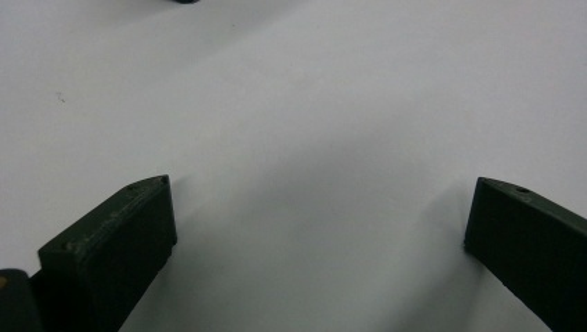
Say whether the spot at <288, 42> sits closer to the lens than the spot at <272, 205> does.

no

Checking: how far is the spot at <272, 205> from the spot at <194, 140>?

approx 4.0 centimeters

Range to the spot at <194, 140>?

It's 11.5 centimeters away.

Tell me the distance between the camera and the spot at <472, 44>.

It's roughly 13.7 centimeters from the lens.

